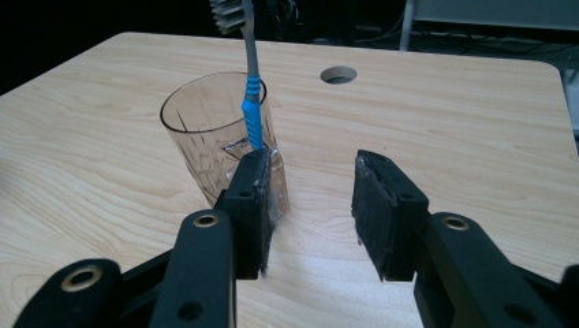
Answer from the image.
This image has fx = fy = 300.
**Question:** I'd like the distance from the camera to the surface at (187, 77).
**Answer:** Approx. 465mm

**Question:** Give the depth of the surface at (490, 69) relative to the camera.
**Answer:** Approx. 369mm

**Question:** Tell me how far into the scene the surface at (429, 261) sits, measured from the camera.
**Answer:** Approx. 70mm

